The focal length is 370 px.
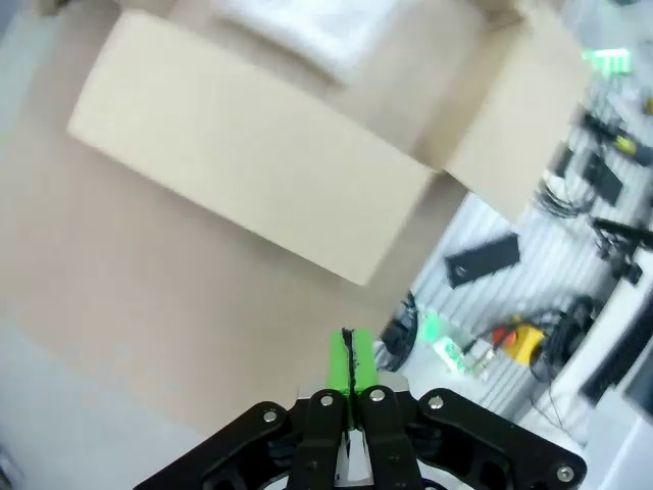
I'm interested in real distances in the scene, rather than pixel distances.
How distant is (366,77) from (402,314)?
40.2 centimetres

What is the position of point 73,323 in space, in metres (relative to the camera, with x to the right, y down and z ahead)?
(-0.352, 0.106, 0.431)

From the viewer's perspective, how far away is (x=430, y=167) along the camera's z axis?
0.351 m

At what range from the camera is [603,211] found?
637 millimetres

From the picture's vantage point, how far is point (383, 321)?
0.477 metres

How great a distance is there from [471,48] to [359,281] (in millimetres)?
330

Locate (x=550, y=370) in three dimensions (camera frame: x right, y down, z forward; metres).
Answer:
(0.501, 0.268, 0.673)

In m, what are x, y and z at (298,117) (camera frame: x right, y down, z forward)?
(-0.021, -0.113, 0.307)

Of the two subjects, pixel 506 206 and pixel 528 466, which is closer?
pixel 528 466

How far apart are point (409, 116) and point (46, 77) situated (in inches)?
18.72

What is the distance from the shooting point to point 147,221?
1.351 ft

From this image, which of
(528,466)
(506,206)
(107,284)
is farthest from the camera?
(107,284)

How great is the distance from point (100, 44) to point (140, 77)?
0.535 feet

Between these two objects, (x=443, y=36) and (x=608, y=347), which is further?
(x=608, y=347)

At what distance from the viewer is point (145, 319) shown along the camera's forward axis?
1.447 ft

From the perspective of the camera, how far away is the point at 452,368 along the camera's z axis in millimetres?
570

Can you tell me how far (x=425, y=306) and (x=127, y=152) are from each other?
534 millimetres

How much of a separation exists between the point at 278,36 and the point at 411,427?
0.412m

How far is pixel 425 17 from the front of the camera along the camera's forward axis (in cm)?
38.2

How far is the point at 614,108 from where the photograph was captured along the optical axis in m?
0.570

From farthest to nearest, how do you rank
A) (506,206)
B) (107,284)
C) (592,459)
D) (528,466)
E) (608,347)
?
(608,347), (592,459), (107,284), (506,206), (528,466)

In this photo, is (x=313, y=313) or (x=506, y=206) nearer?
(x=506, y=206)

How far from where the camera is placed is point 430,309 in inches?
25.10
